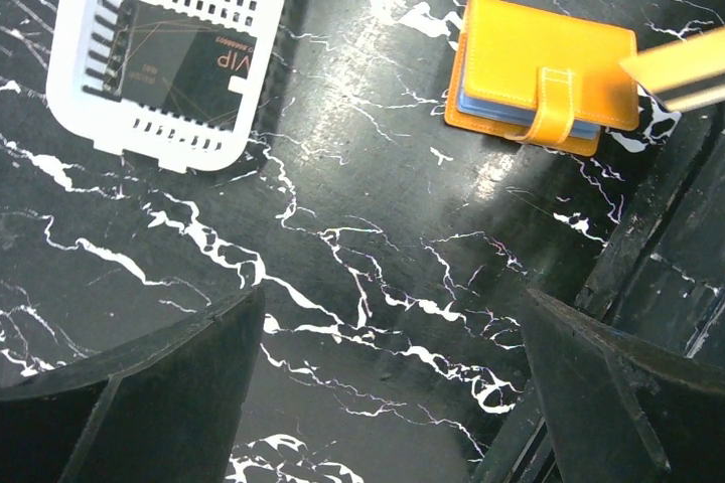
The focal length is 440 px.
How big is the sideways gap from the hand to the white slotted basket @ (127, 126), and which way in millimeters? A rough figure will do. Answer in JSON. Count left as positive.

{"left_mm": 155}

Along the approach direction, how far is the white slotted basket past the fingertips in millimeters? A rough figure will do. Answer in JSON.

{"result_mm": 132}

